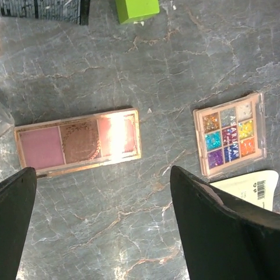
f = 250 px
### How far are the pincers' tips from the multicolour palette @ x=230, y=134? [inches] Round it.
6 in

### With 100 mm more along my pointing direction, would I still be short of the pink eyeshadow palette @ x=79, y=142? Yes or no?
No

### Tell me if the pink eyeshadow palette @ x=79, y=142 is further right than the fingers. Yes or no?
No

